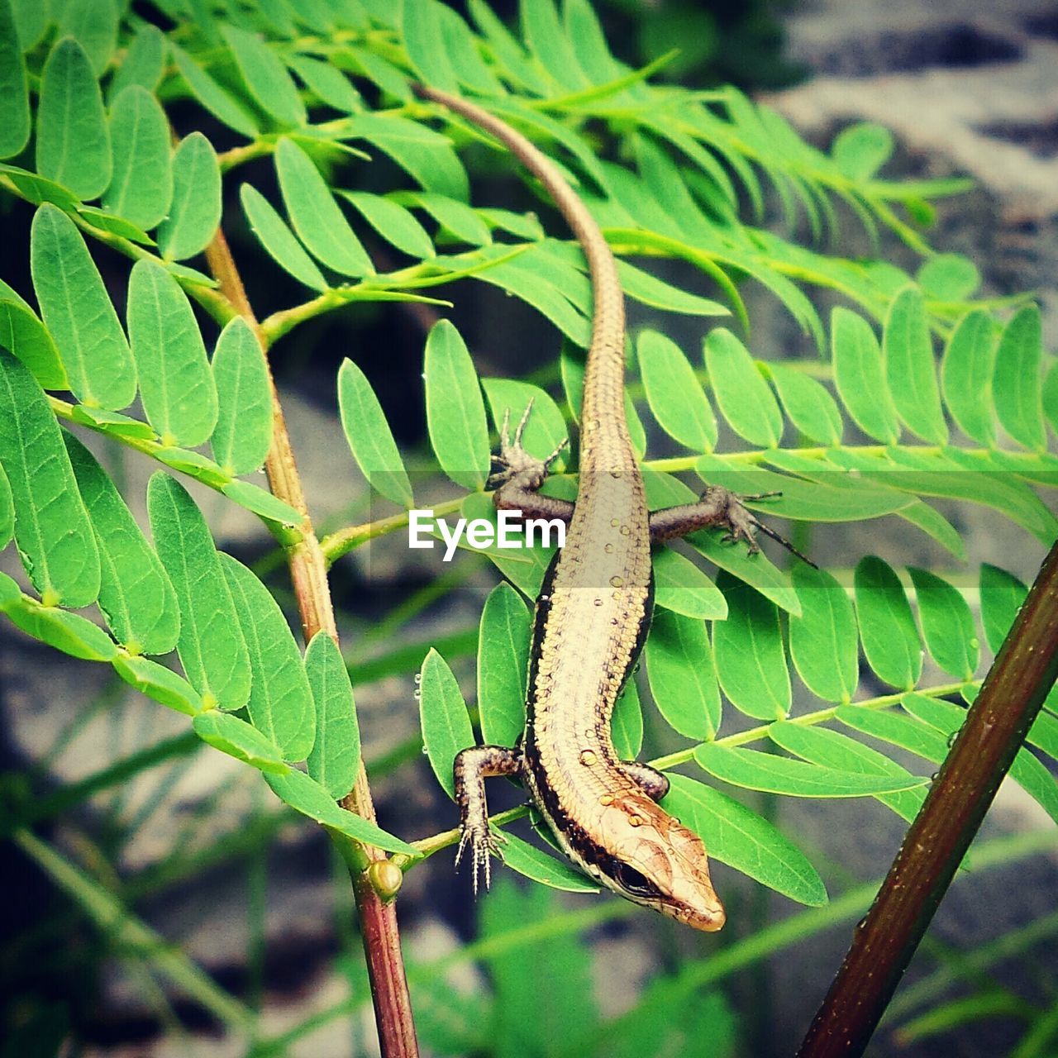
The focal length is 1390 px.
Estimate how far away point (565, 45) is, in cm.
21.0
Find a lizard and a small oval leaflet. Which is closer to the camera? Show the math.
Lizard: at (592, 618), depth ≈ 17.4 cm
Small oval leaflet: at (200, 598), depth ≈ 13.1 cm
Depths: 13.1 < 17.4
Closer: small oval leaflet
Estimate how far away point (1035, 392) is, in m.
0.182
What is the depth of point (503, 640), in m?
0.149
